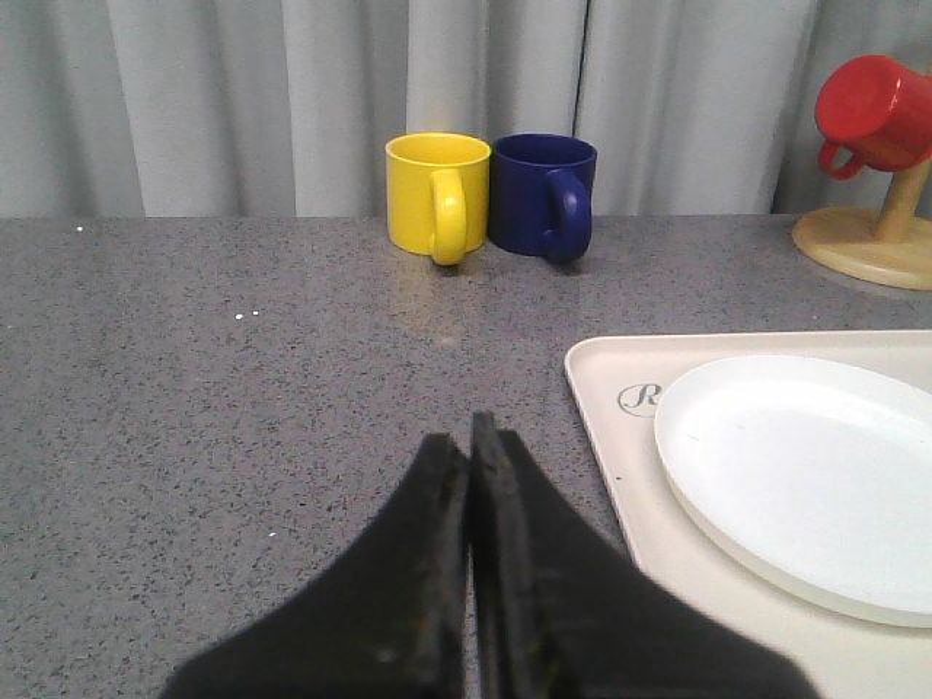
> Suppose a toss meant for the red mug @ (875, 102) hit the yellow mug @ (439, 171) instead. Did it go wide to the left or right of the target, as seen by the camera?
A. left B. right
A. left
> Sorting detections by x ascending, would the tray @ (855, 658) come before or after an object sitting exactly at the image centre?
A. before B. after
B. after
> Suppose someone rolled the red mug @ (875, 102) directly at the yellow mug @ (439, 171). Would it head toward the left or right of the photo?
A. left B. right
A. left
